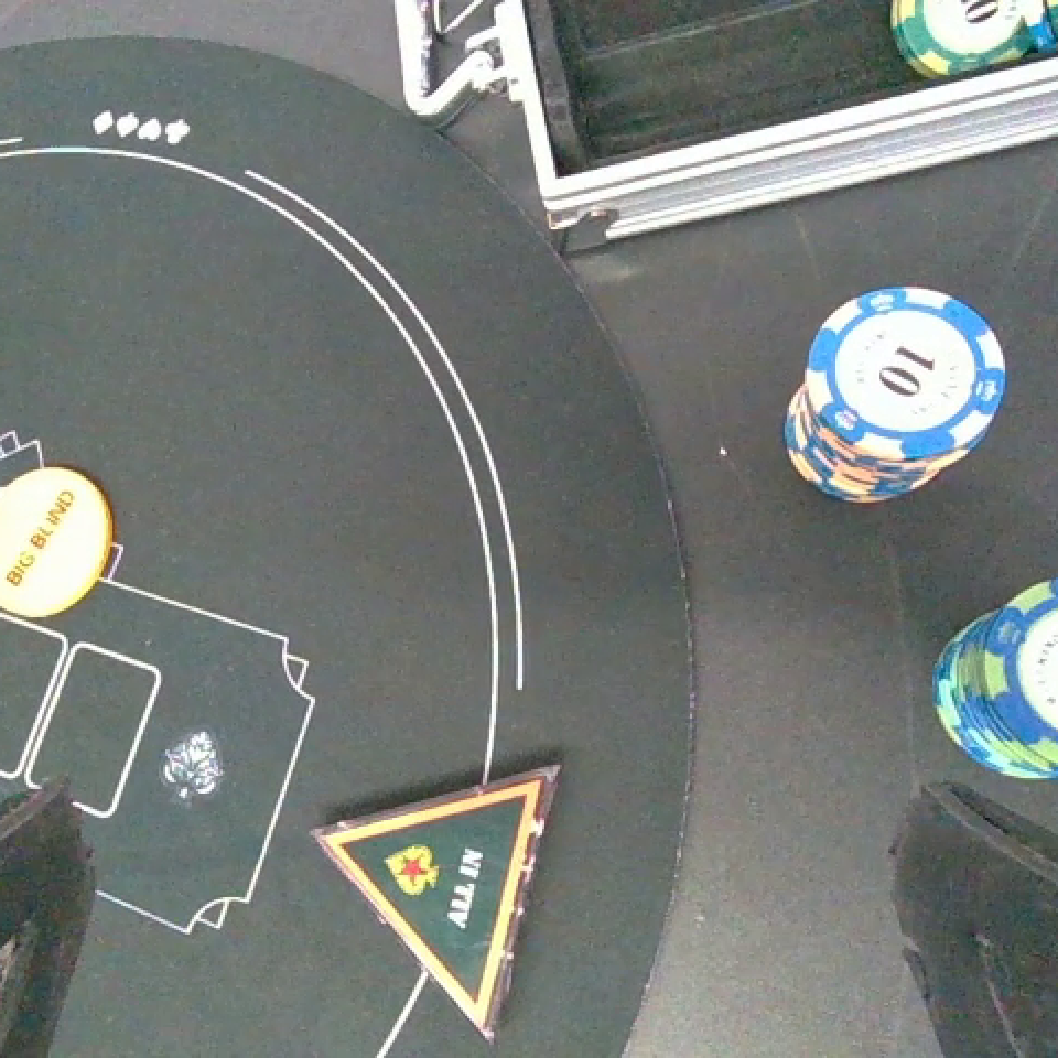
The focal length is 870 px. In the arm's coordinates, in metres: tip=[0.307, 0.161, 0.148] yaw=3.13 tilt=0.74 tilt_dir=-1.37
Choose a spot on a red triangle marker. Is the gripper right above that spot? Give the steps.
Red triangle marker: at (441, 880)
Spot straight below the gripper: (587, 793)
Offset right in the image ≈ -0.037 m
Offset up in the image ≈ -0.021 m
Image right, in the arm's axes = (cos(yaw), sin(yaw)) = (cos(3.13), sin(3.13)) = (-1.000, 0.012)
Image up, in the arm's axes = (-sin(yaw), cos(yaw)) = (-0.012, -1.000)
Move = offset right * image right + offset up * image up = -0.037 * (-1.000, 0.012) + (-0.021) * (-0.012, -1.000) = (0.037, 0.021) m
New position = tip + move = (0.307, 0.161) + (0.037, 0.021) = (0.344, 0.182) m
Length of the move = sqrt(0.037^2 + 0.021^2) = 0.043 m
Lined up (within 0.02 m)? 0.043 >= 0.02, so no
